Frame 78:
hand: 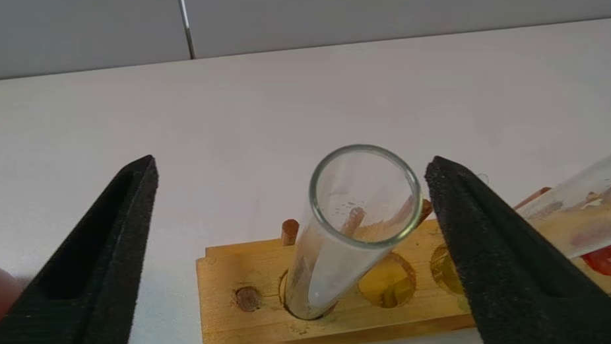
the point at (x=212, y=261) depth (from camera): 16.5 cm
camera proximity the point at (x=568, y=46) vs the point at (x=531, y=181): the point at (x=531, y=181)
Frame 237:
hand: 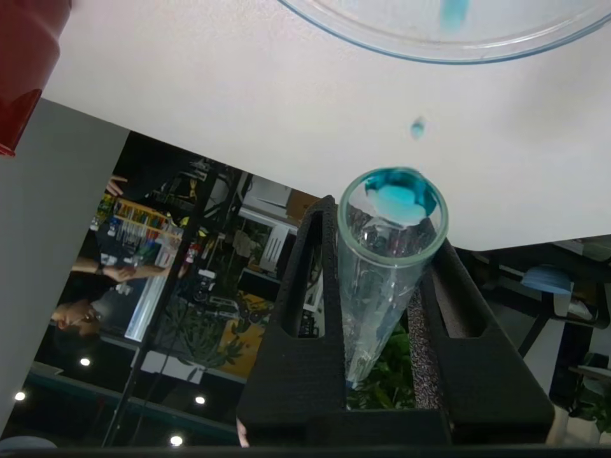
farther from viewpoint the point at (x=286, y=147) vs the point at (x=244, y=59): the point at (x=286, y=147)
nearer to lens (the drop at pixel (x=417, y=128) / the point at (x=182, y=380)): the drop at pixel (x=417, y=128)
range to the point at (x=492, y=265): 184.6 cm
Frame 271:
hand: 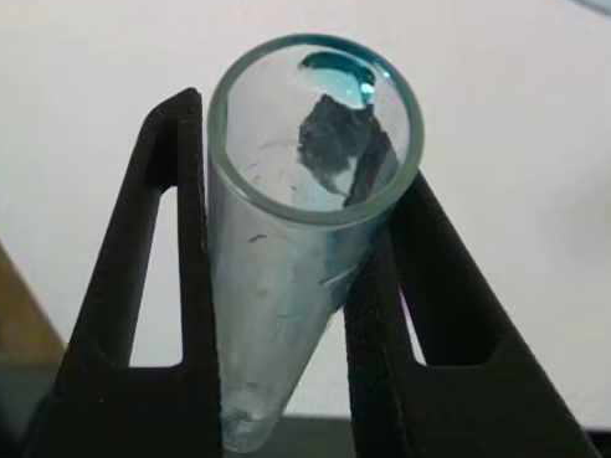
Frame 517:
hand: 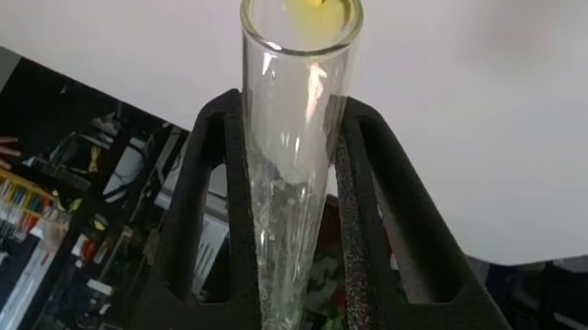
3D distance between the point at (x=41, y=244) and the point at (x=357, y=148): 242.3 cm
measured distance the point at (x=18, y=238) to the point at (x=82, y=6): 219.7 cm
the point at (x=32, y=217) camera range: 221.7 cm
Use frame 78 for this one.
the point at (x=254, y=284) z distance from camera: 16.3 cm
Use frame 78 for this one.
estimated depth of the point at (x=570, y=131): 32.8 cm
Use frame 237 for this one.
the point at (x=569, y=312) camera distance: 207.3 cm
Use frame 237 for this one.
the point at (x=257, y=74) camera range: 24.0 cm
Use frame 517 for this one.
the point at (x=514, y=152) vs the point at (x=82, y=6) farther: the point at (x=82, y=6)
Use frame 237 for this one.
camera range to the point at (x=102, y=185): 87.7 cm
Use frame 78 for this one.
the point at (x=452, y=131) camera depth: 31.8 cm
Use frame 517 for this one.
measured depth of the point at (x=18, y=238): 229.2 cm
